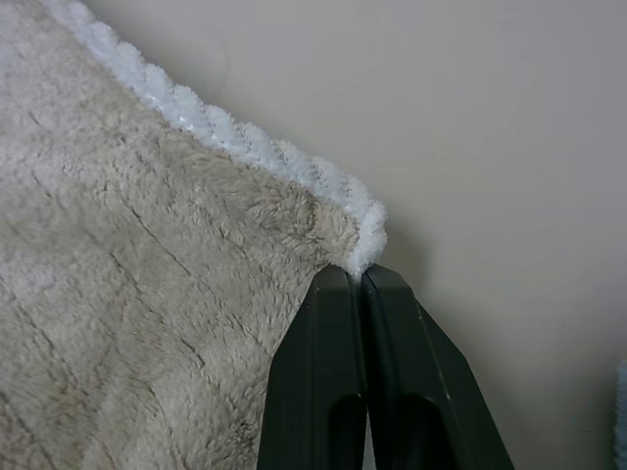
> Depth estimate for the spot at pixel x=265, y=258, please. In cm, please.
9.3 cm or so.
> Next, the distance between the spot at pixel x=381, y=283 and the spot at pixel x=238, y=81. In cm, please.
It comes to 7.8 cm.
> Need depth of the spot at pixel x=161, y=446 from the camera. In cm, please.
Roughly 7.8 cm.
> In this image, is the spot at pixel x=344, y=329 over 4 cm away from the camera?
yes
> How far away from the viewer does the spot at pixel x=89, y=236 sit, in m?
Maybe 0.088 m.
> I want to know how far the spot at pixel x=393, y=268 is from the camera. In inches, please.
It's roughly 4.3 in from the lens.
